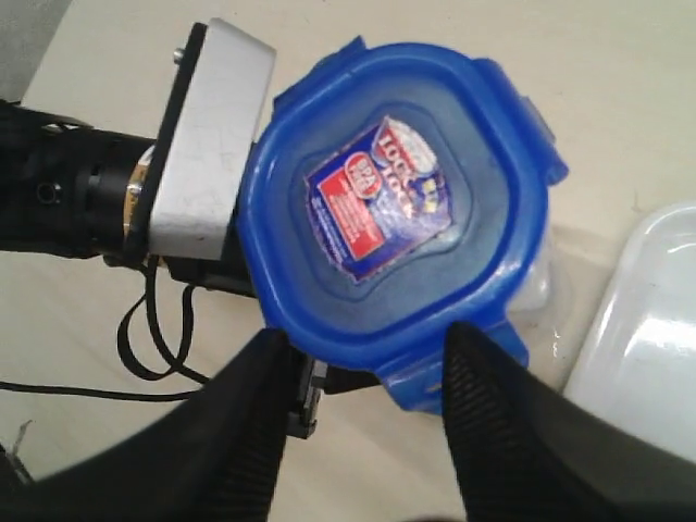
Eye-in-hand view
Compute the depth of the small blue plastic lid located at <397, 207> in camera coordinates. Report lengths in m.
0.130 m
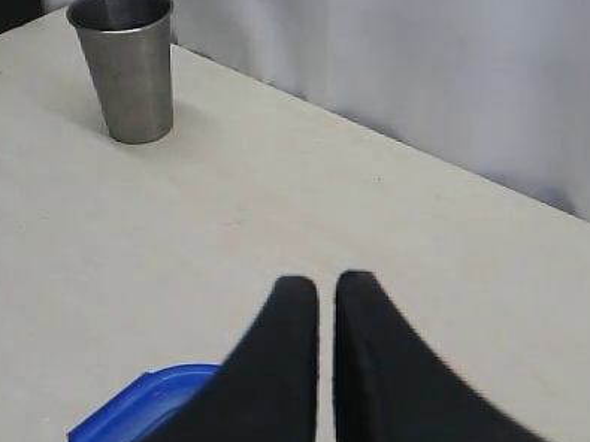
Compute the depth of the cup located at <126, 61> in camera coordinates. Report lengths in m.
0.618 m
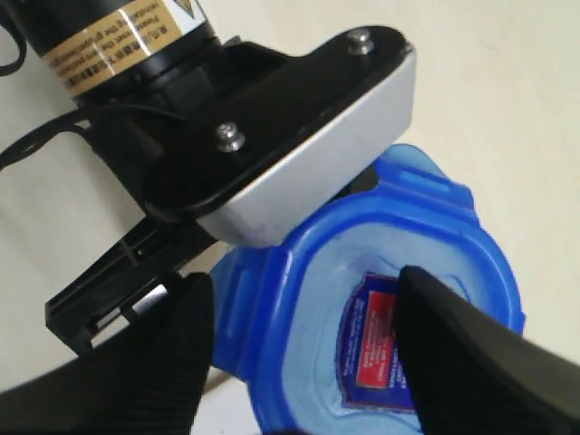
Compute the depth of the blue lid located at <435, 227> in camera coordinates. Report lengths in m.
0.122 m
